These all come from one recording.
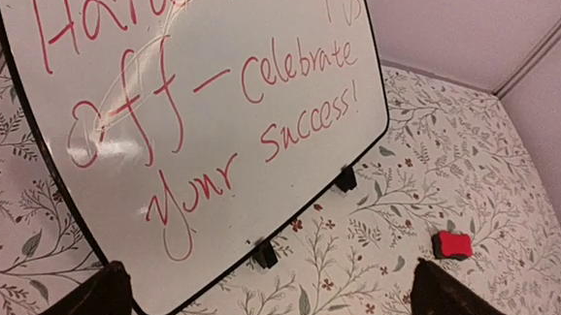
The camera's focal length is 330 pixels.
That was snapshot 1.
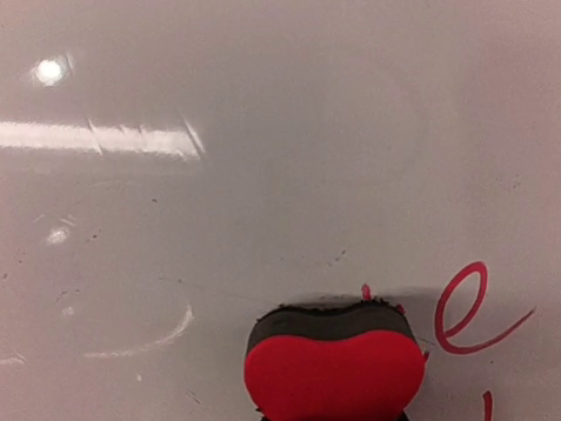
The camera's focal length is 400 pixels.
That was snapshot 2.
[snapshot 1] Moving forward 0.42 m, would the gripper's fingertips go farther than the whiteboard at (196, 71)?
yes
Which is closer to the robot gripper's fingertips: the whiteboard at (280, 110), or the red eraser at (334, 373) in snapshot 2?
the red eraser
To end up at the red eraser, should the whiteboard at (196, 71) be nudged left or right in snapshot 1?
right
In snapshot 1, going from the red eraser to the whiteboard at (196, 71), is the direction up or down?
up
